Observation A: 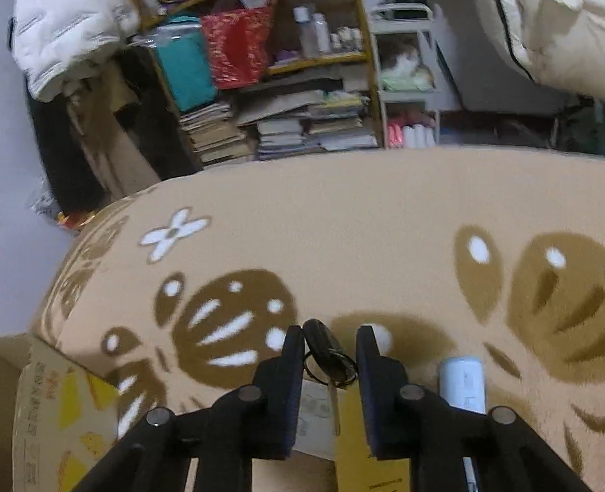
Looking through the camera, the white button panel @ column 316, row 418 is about 17 cm away.
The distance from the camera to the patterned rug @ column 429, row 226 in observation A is 27 cm.
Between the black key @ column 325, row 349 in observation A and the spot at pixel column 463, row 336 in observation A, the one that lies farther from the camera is the spot at pixel column 463, row 336 in observation A.
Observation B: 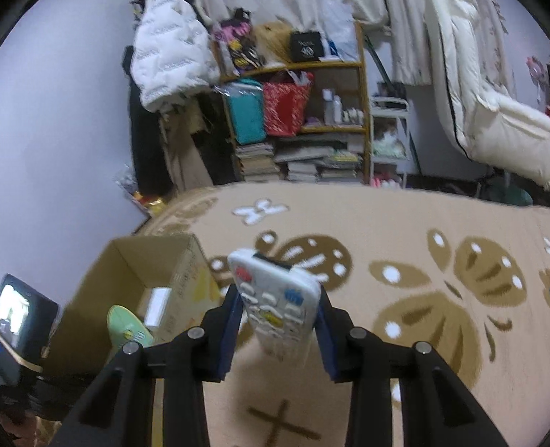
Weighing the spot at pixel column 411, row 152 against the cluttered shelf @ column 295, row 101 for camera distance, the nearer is the cluttered shelf @ column 295, row 101.
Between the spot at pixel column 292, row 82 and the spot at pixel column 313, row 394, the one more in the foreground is the spot at pixel column 313, row 394.
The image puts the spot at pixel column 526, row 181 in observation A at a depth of 28 cm.
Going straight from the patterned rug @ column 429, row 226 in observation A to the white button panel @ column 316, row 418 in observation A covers 20 cm.
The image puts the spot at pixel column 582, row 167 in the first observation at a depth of 28 cm.
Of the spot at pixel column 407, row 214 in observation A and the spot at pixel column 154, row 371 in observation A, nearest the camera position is the spot at pixel column 154, row 371 in observation A.
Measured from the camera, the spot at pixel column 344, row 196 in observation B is 46 cm away.
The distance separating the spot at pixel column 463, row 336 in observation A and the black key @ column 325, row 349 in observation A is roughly 13 cm.
